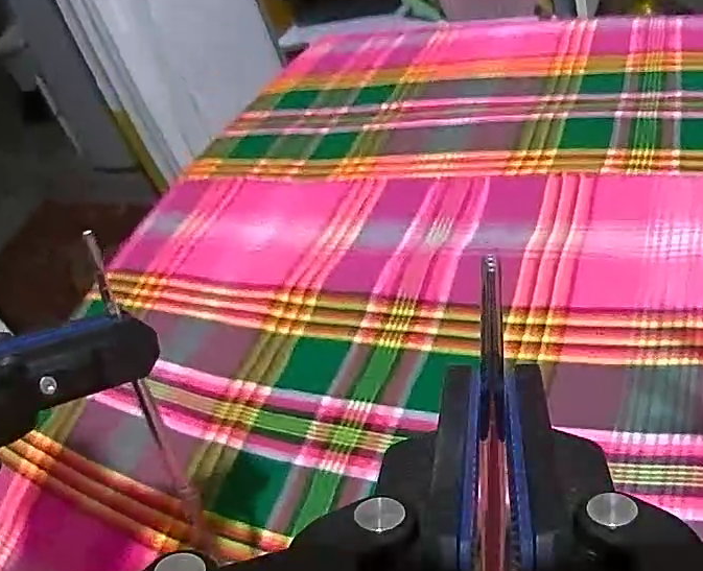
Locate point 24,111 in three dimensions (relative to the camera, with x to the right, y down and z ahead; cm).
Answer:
(-178.3, -85.7, 302.8)

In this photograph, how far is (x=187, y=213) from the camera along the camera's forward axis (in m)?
0.504

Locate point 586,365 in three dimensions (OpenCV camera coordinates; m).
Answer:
(0.108, 0.039, 0.285)

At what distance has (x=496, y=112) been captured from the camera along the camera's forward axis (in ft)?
1.504

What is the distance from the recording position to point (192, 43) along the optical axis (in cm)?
132.1

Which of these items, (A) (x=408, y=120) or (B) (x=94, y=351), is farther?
(A) (x=408, y=120)

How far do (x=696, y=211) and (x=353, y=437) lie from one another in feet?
0.722

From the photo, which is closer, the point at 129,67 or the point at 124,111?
the point at 129,67

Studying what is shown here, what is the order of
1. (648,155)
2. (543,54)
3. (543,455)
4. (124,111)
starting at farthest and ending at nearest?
(124,111)
(543,54)
(648,155)
(543,455)

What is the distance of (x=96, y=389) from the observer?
17.5cm

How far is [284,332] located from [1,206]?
2.632 meters

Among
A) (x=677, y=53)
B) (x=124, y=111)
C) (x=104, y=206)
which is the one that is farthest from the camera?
(x=104, y=206)

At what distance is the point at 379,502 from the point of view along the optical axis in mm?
86

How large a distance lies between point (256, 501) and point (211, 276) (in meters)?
0.178

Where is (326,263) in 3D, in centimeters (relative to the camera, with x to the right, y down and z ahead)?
(-1.6, -1.3, 39.8)

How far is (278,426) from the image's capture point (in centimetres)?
32.7

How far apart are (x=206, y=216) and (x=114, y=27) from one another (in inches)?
36.93

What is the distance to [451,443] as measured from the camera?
0.320 feet

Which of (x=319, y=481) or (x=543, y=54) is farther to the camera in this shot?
(x=543, y=54)

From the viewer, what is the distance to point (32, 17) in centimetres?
171.7

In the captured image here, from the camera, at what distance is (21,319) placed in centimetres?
182.3

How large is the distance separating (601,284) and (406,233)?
0.423 ft

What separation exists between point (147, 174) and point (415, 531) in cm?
164.4
